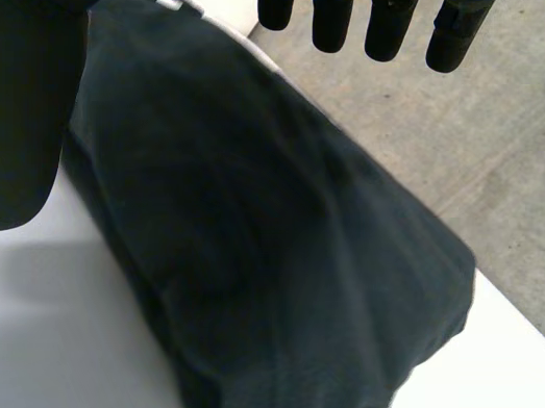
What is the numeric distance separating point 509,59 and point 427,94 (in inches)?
4.93

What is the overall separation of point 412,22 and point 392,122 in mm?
180

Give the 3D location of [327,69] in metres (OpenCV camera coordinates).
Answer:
(0.110, -0.270, 0.821)

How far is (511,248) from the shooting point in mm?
623

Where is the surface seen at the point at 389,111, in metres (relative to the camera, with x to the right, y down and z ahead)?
(0.209, -0.166, 0.744)

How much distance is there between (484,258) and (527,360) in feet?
0.792

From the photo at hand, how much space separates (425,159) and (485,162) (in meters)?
0.090

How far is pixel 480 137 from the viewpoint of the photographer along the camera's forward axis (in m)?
0.656

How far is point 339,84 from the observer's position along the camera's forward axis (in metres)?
0.804

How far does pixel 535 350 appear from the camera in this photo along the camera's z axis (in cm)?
48.5

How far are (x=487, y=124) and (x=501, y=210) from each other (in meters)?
0.137

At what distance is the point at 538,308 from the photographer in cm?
59.9

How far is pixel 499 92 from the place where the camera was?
0.645 metres

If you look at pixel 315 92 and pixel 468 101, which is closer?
pixel 468 101

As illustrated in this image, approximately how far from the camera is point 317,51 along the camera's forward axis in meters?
0.837

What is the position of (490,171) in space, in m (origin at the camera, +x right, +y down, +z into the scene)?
(0.336, -0.051, 0.645)

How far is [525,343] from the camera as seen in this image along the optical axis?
474 millimetres

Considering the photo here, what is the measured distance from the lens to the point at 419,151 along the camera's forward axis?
27.93 inches

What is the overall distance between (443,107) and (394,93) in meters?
0.091

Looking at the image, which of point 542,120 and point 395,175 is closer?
point 542,120
